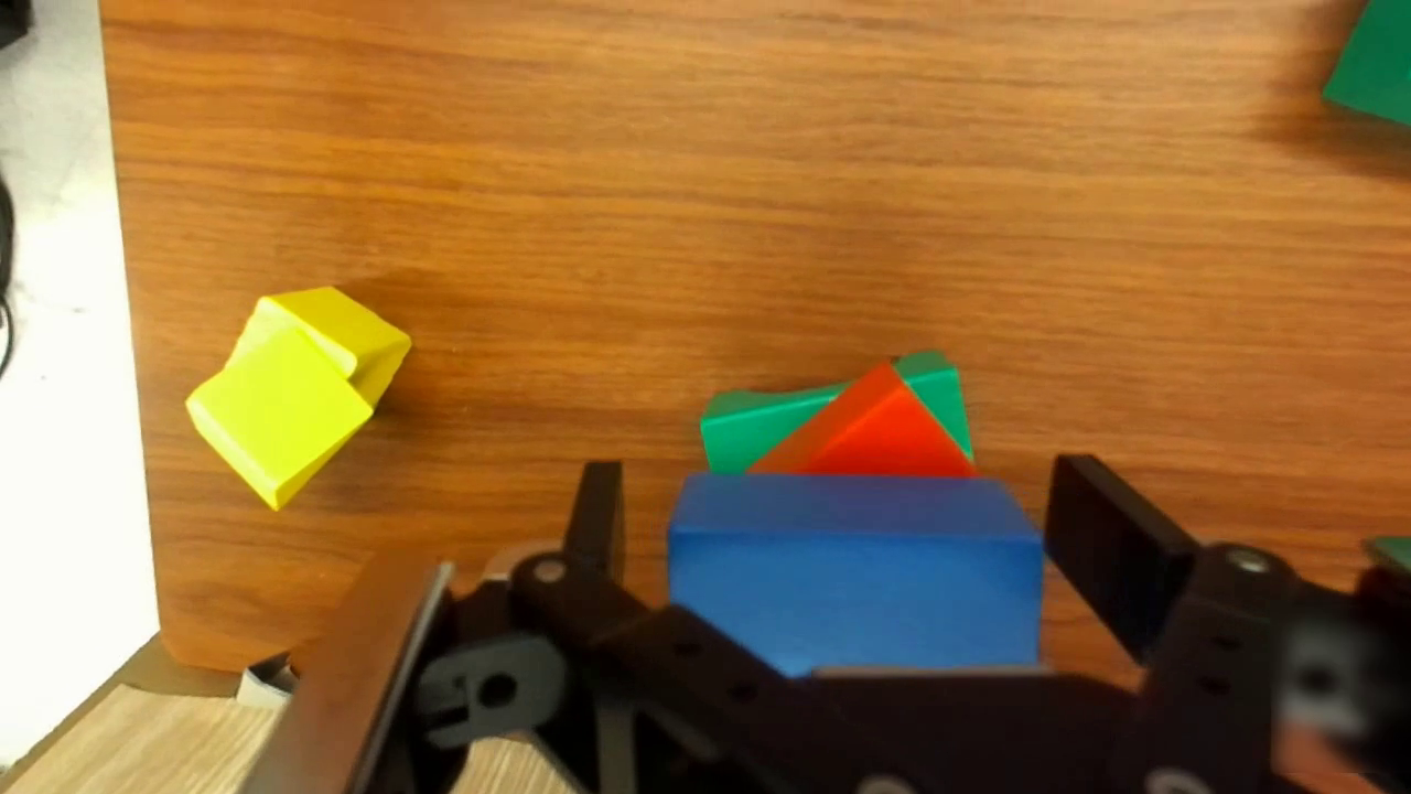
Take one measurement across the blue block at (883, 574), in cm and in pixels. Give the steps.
Actual size ≈ 6.3 cm
Opposite edges: (669, 574), (1042, 574)
Apparent size = 1042 − 669 = 373 px
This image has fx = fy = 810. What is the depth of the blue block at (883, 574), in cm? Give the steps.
Depth = focal length × actual size / apparent size = 810 × 6.3 / 373 = 13.7 cm
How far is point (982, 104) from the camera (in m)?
0.197
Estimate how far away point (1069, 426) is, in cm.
21.0
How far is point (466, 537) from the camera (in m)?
0.239
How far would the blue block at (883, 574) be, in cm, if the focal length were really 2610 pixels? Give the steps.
Depth = focal length × actual size / apparent size = 2610 × 6.3 / 373 = 44.1 cm
